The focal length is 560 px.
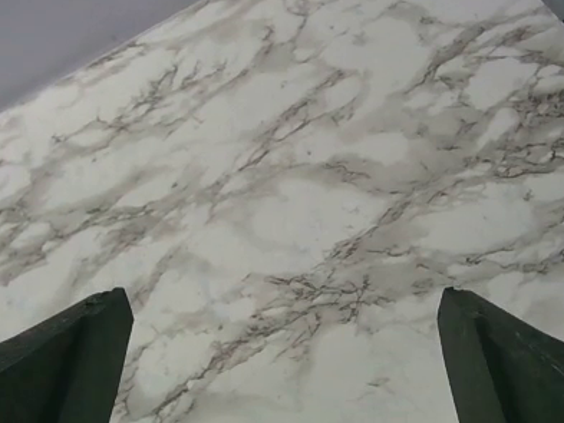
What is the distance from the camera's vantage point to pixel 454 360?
0.135 meters

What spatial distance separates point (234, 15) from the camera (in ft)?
1.928

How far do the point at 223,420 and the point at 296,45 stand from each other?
34.1 cm

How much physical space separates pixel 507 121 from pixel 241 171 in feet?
0.710

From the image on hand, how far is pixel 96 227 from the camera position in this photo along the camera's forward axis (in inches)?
20.08

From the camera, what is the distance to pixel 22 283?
50.9 cm

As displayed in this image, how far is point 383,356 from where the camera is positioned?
366mm

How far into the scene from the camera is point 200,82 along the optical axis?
557 millimetres

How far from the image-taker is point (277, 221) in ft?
1.464

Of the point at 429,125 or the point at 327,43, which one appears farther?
the point at 327,43

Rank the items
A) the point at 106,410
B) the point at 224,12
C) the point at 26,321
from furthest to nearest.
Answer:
the point at 224,12 > the point at 26,321 > the point at 106,410

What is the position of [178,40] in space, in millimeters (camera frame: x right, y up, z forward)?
(-108, 179, 599)

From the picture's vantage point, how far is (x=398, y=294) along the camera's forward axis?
1.257ft

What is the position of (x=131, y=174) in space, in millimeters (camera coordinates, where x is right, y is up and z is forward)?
(-139, 34, 528)

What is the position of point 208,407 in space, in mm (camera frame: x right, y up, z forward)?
(-51, -138, 391)

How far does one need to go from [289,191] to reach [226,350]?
13.6cm

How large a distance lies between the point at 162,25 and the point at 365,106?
0.902 ft

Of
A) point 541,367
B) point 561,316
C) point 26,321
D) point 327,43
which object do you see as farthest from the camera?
point 327,43

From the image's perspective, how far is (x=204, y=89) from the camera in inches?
21.63

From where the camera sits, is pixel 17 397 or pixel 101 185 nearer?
pixel 17 397

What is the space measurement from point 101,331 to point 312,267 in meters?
0.290

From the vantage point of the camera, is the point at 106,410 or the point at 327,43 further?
the point at 327,43

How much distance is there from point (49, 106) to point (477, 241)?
0.474 meters
